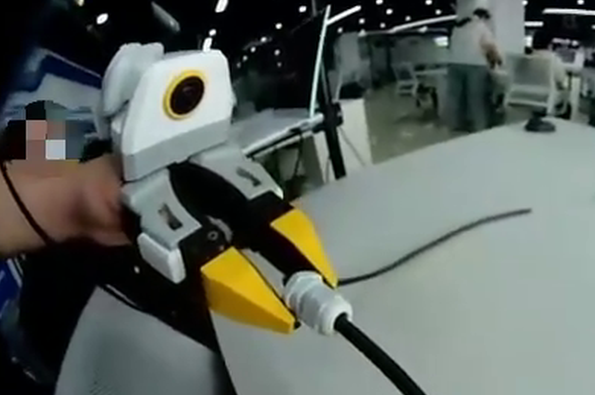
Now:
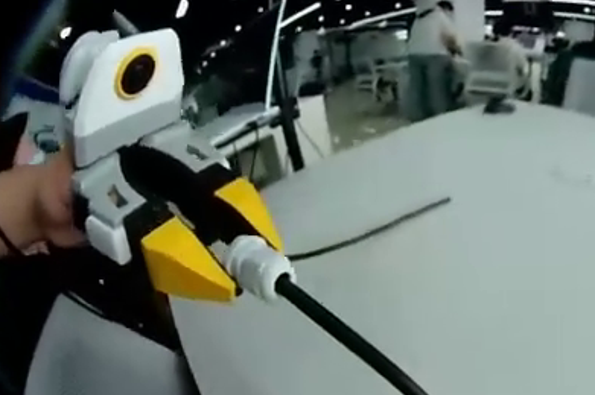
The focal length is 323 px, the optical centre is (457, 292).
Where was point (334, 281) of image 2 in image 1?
[378, 304]
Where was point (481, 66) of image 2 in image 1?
[521, 78]
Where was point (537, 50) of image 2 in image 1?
[577, 65]
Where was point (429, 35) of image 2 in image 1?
[470, 45]
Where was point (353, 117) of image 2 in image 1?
[393, 122]
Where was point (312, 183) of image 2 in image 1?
[355, 194]
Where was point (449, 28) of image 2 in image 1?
[489, 38]
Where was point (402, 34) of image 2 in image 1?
[442, 40]
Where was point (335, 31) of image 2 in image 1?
[376, 34]
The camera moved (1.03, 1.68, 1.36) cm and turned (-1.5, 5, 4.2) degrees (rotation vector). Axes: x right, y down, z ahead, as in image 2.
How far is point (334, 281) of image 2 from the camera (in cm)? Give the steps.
Same point in image 1: (378, 304)
Lens distortion: too large to triangulate
Depth ≈ 32.7 cm
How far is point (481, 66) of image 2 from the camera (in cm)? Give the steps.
Same point in image 1: (521, 78)
Lens distortion: too large to triangulate
Depth ≈ 242.4 cm
